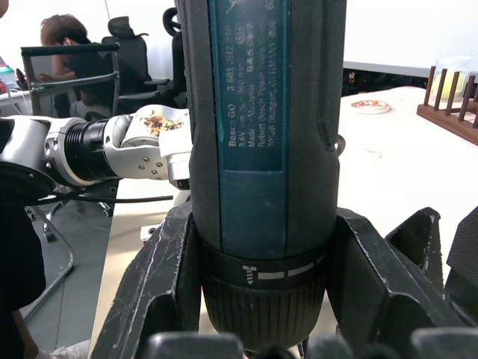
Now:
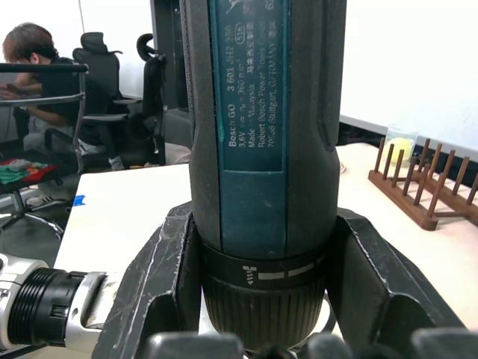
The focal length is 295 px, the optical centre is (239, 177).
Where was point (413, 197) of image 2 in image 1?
[471, 122]
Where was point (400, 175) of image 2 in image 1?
[454, 106]
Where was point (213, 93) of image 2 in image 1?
on the gripper
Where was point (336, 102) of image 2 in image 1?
on the gripper
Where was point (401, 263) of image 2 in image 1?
on the gripper
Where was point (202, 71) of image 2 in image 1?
on the gripper
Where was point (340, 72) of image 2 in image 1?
on the gripper
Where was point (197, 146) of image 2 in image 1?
on the gripper
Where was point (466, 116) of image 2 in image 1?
out of view
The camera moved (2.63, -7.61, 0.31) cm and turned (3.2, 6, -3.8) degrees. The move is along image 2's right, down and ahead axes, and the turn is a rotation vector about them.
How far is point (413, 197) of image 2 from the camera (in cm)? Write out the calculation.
Match in image 1: (471, 122)
Lens distortion: small
Corrected for the turn = (471, 122) rotated by (-3.2, -6, 3.8) degrees = (426, 155)
Disparity in y = 155 - 197 = -42 px
Pixels from centre = 155 - 177 = -22 px
Depth = (focal length * move down - pixels from centre * move ahead) / disparity = (295 * (-7.61) - (-22) * 0.31) / (-42) = (-2244.95 - (-6.82)) / (-42) = -2238.13 / (-42) = 53.3 cm
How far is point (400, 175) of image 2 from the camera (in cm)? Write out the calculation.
Match in image 1: (454, 106)
Lens distortion: small
Corrected for the turn = (454, 106) rotated by (-3.2, -6, 3.8) degrees = (411, 140)
Disparity in y = 140 - 175 = -35 px
Pixels from centre = 140 - 177 = -37 px
Depth = (focal length * move down - pixels from centre * move ahead) / disparity = (295 * (-7.61) - (-37) * 0.31) / (-35) = (-2244.95 - (-11.47)) / (-35) = -2233.48 / (-35) = 63.8 cm
